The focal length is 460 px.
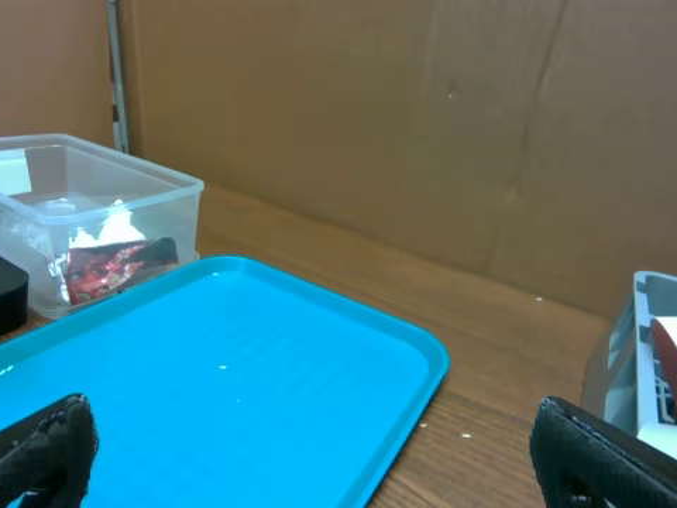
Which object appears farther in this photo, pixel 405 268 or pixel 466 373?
pixel 405 268

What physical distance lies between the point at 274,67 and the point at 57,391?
56.0cm

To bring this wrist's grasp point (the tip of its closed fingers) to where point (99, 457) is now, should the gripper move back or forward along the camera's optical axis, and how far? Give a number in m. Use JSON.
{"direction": "forward", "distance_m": 0.193}

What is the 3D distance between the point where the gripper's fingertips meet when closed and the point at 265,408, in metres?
0.273

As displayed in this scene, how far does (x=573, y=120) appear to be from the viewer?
51.6cm

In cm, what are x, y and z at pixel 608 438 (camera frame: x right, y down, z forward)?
(4.4, 3.0, 7.6)

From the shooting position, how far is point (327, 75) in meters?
0.665

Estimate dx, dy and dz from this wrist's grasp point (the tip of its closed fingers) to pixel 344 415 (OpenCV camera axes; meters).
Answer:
(0.010, 0.090, 0.259)

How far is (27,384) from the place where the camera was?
1.103 feet

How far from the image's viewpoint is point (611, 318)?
55.5cm

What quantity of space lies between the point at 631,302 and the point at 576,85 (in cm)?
24.7

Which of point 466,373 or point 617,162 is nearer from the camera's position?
point 466,373

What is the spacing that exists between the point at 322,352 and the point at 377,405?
79mm

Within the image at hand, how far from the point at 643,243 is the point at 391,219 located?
0.306 metres

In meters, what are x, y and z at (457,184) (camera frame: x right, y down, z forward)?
(0.155, -0.091, 0.608)

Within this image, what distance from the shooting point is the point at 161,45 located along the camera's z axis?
842mm

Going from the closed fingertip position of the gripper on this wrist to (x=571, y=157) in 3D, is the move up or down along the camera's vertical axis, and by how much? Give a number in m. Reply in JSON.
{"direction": "up", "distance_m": 0.143}

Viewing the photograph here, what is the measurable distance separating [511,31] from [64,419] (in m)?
0.576

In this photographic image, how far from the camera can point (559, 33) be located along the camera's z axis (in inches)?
19.58

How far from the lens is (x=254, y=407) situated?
0.349 m

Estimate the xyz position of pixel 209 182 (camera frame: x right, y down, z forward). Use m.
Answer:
(-0.250, -0.138, 0.871)

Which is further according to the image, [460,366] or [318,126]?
[318,126]

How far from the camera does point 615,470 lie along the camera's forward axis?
0.073 m

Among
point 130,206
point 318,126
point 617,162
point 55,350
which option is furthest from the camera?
point 318,126

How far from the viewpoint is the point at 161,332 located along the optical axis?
1.374 ft

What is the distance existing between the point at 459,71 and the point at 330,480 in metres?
0.481

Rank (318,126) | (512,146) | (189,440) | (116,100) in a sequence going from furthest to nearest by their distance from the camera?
(116,100) → (318,126) → (512,146) → (189,440)
